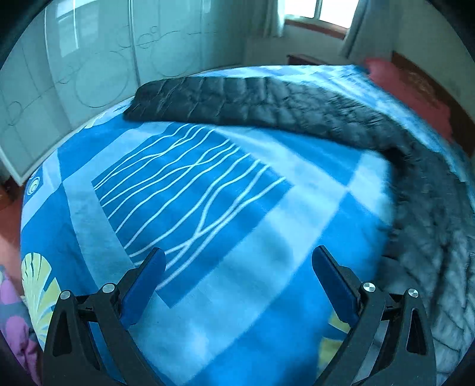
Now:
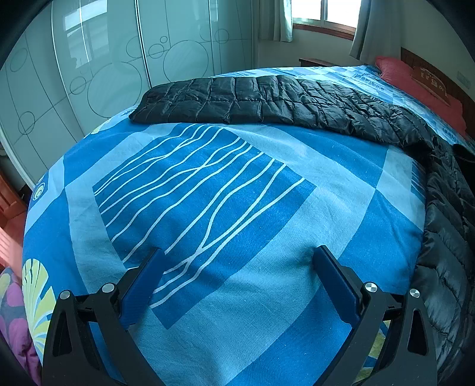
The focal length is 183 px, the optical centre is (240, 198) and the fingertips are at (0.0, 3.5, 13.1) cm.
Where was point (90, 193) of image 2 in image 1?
[89, 188]
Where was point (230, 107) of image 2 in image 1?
[220, 109]
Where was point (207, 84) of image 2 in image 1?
[198, 84]
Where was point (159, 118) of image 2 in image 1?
[153, 116]
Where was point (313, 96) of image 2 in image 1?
[297, 101]
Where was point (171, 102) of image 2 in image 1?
[165, 101]
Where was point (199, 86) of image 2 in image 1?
[191, 85]
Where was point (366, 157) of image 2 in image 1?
[341, 160]
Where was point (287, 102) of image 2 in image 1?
[272, 106]
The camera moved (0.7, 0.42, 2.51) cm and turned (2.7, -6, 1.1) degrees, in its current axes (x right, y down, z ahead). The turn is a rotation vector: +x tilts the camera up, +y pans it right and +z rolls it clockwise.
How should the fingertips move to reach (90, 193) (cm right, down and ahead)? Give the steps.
Same point in image 1: (89, 188)
Lens distortion: large, but it has little effect on this depth
Without the rotation = (89, 188) rotated by (-2.7, 6, -1.1) degrees = (119, 200)
Parallax in x = 119 − 90 = 29 px
Pixels from centre = 119 − 240 = -121 px
Depth = (focal length × move right − pixels from centre × move ahead) / parallax = (183 × 0.7 − (-121) × 2.51) / 29 = (128.1 − (-303.71)) / 29 = 431.81 / 29 = 14.9 cm
Right of the camera ≈ -16.3 cm
Down from the camera ≈ -0.6 cm
Offset = (right, down, depth) − fingertips = (-16.3, -0.6, 14.9) − (0.0, 3.5, 13.1) = (-16.3, -4.1, 1.8) cm
Between the fingers? no
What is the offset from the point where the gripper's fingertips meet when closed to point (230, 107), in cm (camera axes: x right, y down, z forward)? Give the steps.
Same point in image 1: (220, 109)
Lens distortion: small
Without the rotation = (220, 109) rotated by (-2.7, 6, -1.1) degrees = (238, 120)
Parallax in y = 120 − 107 = 13 px
Pixels from centre = 120 − 198 = -78 px
Depth = (focal length × move down − pixels from centre × move ahead) / parallax = (183 × 0.42 − (-78) × 2.51) / 13 = (76.86 − (-195.78)) / 13 = 272.64 / 13 = 21.0 cm
Right of the camera ≈ -1.2 cm
Down from the camera ≈ -11.5 cm
Offset = (right, down, depth) − fingertips = (-1.2, -11.5, 21.0) − (0.0, 3.5, 13.1) = (-1.2, -15.0, 7.9) cm
Between the fingers? no
